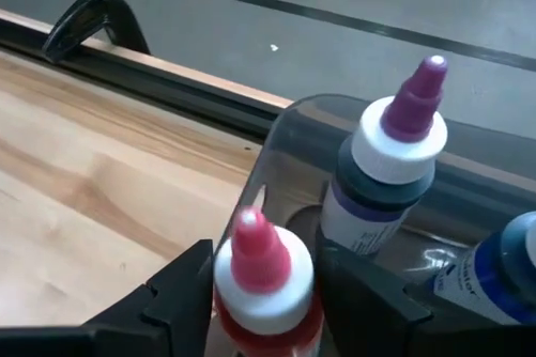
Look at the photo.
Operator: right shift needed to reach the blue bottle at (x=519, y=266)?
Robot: Yes.
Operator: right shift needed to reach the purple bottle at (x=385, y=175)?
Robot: Yes.
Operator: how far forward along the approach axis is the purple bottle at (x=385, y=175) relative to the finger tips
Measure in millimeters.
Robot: 12 millimeters.
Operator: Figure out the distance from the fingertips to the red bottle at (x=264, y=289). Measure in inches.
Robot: 1.0 inches.
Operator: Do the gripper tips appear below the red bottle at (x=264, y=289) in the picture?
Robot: No.
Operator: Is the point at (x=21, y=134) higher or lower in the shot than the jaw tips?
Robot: Higher.
